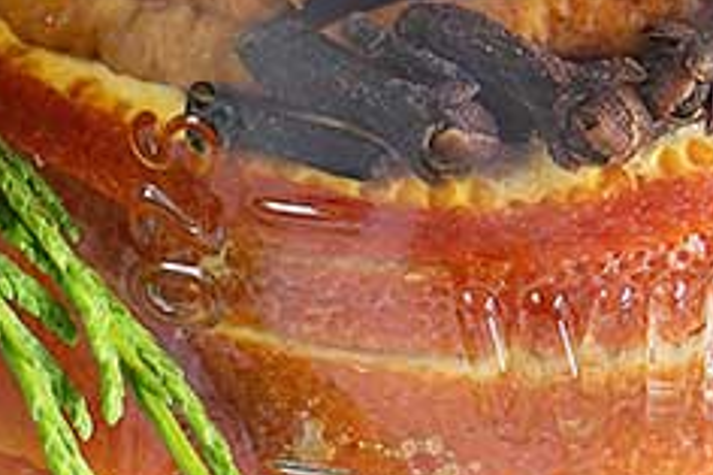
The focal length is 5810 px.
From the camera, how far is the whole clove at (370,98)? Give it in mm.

325 millimeters

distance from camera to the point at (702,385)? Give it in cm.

33.2 centimeters

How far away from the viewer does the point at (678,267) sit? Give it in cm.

32.9 centimeters

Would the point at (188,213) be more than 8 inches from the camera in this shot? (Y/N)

Y

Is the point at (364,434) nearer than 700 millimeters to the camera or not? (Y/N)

Y

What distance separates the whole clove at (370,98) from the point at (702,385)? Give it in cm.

2.6 centimeters

